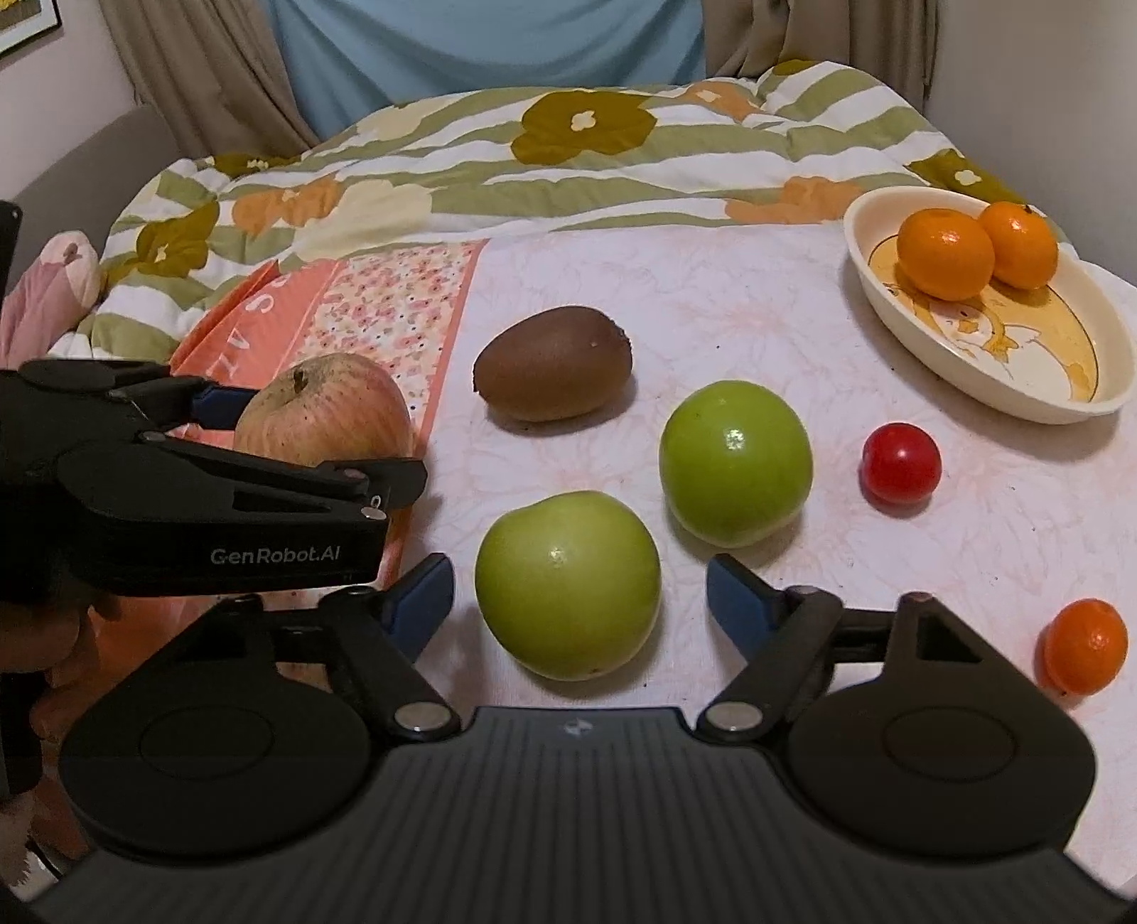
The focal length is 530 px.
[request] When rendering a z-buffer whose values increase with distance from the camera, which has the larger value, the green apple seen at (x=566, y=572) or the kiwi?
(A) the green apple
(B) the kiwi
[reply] (B)
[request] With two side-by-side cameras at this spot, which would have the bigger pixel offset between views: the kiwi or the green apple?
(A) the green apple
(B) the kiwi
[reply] (A)
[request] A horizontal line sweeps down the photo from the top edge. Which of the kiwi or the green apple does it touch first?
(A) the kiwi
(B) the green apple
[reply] (A)
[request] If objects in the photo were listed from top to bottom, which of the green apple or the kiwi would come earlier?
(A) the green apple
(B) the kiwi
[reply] (B)
